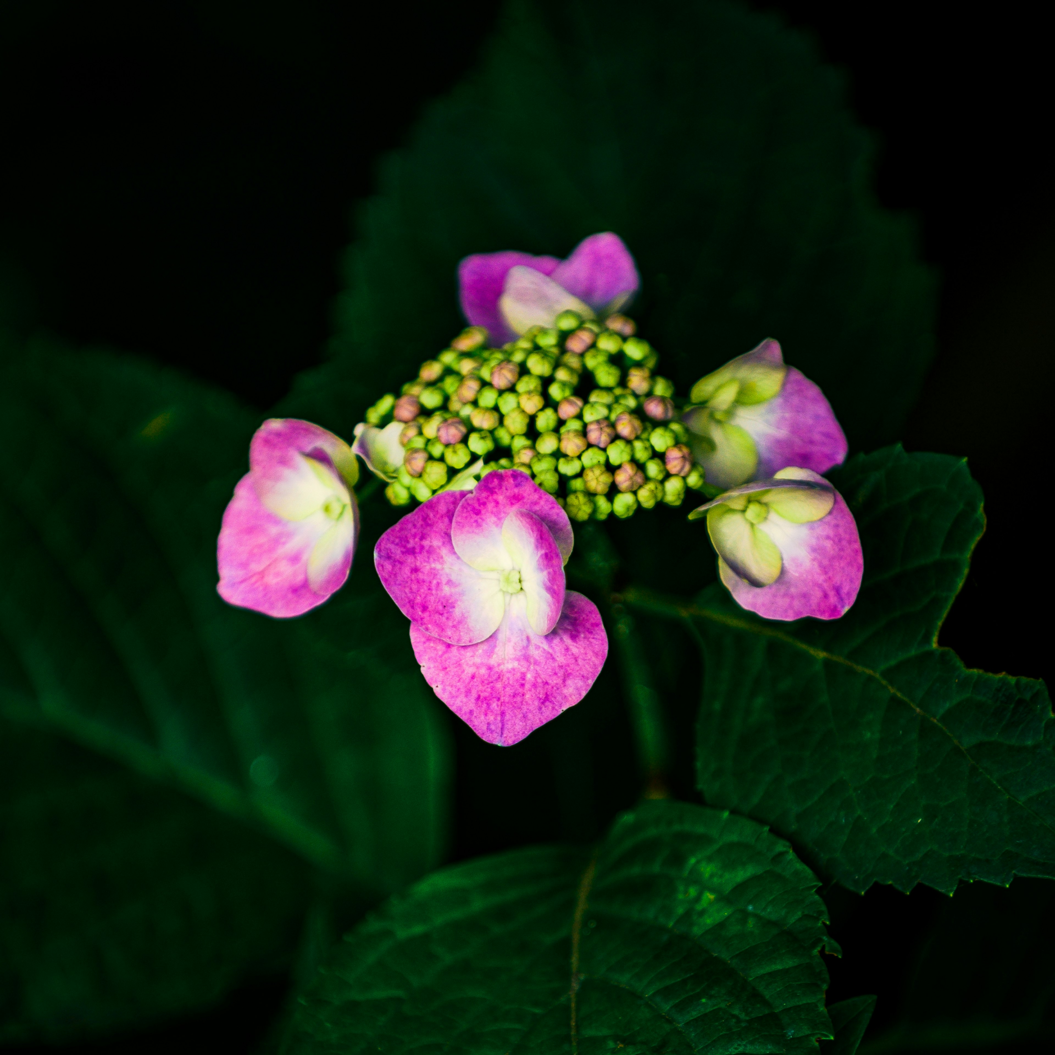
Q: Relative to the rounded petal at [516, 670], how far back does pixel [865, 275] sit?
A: By about 5.7 centimeters.
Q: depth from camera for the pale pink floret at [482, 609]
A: That's 20.4 centimeters.
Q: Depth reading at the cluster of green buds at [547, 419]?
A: 21.5 centimeters or so.
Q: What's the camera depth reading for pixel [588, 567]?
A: Pixel [588, 567] sits about 22.9 centimeters away.
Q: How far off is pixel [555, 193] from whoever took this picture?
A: 27.5 centimeters, roughly.
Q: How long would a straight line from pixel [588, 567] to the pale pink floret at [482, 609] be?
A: It's about 3.0 centimeters.
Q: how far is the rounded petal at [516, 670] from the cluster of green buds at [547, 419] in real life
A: Estimated: 4.0 centimeters.
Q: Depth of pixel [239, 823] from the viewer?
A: Roughly 28.7 centimeters.
